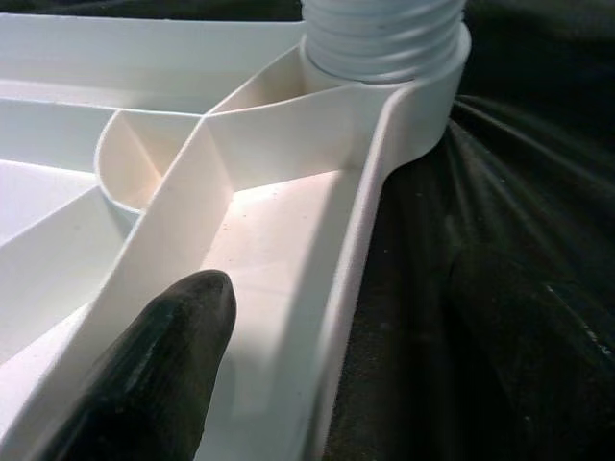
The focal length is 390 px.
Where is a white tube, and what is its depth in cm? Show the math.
Position in the image: (361, 40)
Endpoints: (306, 41), (456, 41)
Size in the image = 456 - 306 = 150 px
Physical size ≈ 5.0 cm
Distance = focal length × physical size / size in the image = 390 × 5.0 / 150 = 13.0 cm
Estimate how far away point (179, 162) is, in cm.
12.2
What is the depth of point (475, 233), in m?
0.129
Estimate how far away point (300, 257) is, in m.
0.134
